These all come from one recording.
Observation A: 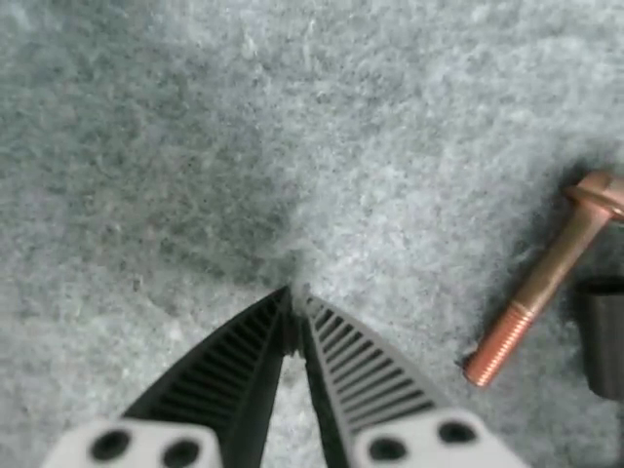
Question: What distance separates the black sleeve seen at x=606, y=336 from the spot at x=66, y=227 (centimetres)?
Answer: 16.9 cm.

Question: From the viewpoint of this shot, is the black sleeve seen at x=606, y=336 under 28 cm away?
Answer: Yes.

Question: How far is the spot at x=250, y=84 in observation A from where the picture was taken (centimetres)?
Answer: 13.2 cm.

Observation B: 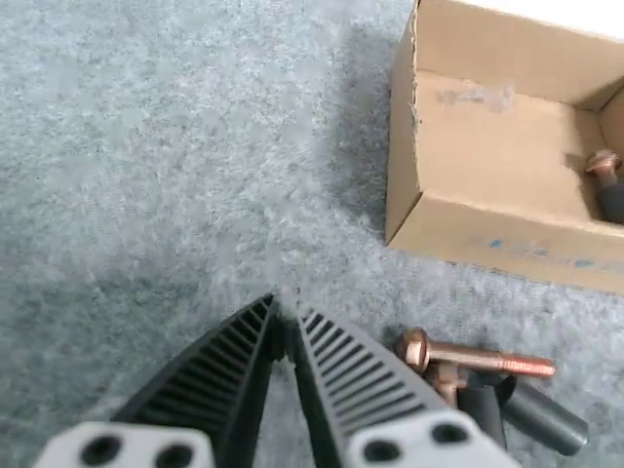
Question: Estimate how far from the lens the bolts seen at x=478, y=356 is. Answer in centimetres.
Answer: 19.5 cm.

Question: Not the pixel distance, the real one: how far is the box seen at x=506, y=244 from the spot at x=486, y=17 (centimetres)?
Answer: 15.0 cm.

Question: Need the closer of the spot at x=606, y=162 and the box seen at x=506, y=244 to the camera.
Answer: The box seen at x=506, y=244.

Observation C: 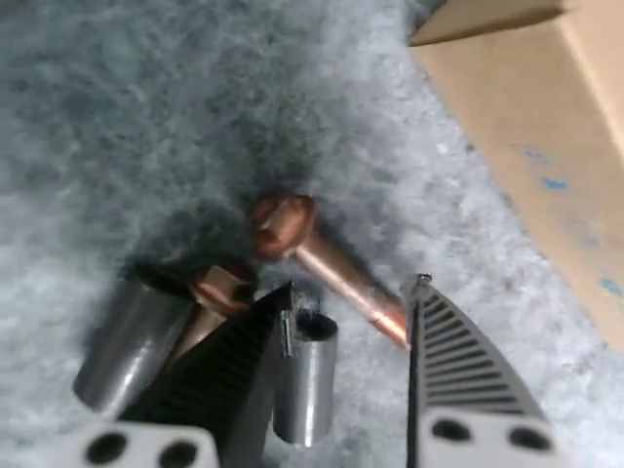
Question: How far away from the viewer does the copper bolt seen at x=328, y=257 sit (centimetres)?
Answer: 12.9 cm.

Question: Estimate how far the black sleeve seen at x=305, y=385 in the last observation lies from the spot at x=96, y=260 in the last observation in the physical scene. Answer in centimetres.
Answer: 7.0 cm.

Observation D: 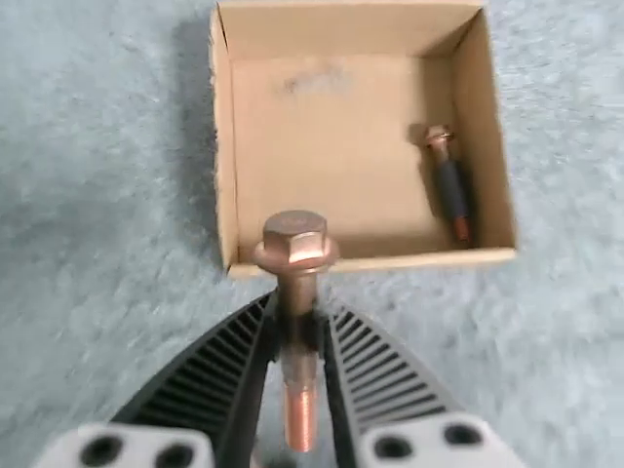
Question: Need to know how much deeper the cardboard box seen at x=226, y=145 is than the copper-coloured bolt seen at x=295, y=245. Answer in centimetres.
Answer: 14.7 cm.

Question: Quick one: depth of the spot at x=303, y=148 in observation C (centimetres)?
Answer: 12.8 cm.

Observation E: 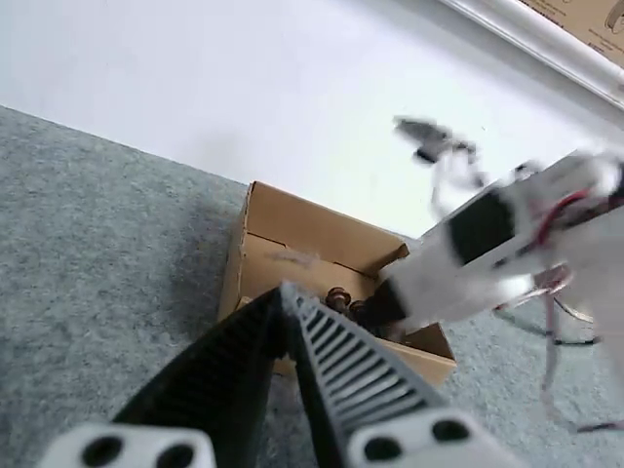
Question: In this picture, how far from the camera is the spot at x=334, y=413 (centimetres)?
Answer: 8.4 cm.

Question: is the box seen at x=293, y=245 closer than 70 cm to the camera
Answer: Yes.

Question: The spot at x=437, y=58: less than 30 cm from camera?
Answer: No.

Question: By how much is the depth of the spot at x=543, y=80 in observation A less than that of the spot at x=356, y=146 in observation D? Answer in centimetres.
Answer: 15.3 cm.

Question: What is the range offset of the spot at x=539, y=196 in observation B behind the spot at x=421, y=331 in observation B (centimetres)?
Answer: 6.3 cm.

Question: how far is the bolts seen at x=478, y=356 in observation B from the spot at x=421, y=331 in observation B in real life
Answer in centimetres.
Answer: 2.7 cm.

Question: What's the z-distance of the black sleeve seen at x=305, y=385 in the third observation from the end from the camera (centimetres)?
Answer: 13.4 cm.

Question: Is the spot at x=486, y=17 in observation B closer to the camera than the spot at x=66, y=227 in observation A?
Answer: No.

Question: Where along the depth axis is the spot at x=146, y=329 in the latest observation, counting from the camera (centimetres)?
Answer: 26.3 cm.

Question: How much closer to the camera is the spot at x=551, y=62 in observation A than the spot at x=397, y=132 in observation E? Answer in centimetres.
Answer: 34.3 cm.

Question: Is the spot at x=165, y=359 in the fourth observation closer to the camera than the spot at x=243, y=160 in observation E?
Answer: Yes.

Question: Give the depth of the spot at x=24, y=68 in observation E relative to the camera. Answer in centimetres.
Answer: 38.2 cm.

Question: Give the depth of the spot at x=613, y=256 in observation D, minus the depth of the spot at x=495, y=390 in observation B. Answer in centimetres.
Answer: 8.8 cm.

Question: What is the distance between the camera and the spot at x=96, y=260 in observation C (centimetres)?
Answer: 12.1 cm.

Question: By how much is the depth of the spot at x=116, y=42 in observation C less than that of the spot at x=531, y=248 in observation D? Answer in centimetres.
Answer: 17.0 cm.

